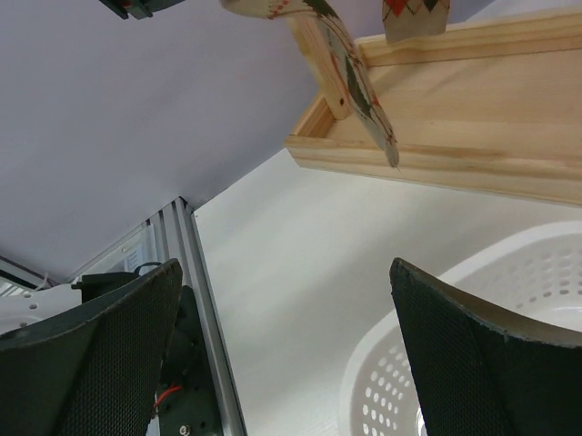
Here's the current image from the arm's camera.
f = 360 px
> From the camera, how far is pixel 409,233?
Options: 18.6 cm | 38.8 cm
38.8 cm
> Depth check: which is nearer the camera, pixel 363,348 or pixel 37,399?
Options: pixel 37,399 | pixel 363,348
pixel 37,399
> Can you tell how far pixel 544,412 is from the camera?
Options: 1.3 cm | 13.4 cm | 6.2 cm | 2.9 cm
6.2 cm
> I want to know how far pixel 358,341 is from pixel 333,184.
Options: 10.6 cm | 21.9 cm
21.9 cm
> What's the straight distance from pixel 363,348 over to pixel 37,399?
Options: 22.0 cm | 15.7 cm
22.0 cm
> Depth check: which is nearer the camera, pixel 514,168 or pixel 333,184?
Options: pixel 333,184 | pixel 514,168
pixel 514,168
